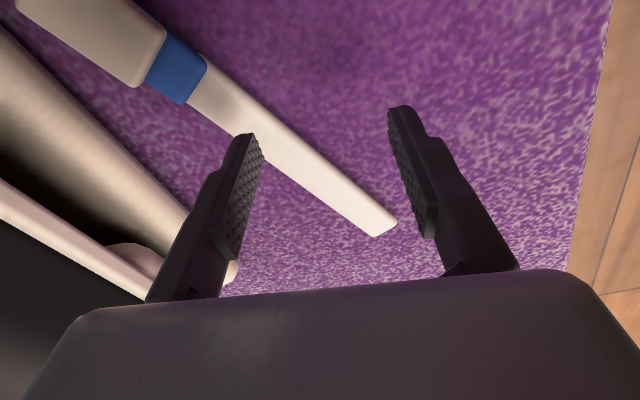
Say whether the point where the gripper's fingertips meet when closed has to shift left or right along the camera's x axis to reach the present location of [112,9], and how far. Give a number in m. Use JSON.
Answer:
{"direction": "left", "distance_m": 0.079}

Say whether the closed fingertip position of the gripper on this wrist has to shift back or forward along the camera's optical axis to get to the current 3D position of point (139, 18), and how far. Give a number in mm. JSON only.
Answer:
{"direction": "back", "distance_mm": 26}

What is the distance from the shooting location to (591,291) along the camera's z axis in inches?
1.43

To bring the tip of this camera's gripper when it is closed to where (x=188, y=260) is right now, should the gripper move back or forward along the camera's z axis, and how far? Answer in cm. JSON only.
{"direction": "back", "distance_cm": 5.7}

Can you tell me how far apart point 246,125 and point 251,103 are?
1.3 centimetres

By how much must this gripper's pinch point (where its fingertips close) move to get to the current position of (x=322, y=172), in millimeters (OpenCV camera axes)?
(1, 17, 38)

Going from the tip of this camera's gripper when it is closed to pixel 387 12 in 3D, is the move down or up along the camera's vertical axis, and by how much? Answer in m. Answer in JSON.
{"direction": "up", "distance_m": 0.049}

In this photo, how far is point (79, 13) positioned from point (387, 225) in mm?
197

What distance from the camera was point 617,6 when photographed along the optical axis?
12.9 centimetres

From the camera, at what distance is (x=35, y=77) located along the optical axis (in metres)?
0.123

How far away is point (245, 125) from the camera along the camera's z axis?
0.147m

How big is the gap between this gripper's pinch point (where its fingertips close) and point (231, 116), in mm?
50

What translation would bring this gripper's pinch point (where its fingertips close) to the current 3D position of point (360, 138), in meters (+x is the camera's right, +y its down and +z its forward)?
(0.024, -0.003, 0.033)

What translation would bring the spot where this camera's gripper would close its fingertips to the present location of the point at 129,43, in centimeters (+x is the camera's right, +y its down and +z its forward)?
(-7.8, -2.9, -2.1)

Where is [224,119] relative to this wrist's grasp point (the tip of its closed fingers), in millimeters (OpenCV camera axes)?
(-52, -9, 14)

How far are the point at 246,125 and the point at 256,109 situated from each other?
0.036 ft

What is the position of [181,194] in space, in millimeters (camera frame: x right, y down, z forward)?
(-100, -4, 195)

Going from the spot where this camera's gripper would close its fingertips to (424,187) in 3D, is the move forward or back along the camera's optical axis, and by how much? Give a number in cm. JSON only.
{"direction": "back", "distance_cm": 5.3}

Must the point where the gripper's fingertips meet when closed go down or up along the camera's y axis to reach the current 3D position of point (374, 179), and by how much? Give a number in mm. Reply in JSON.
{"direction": "down", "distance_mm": 20}

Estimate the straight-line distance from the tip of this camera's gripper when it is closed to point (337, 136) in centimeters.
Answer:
3.4
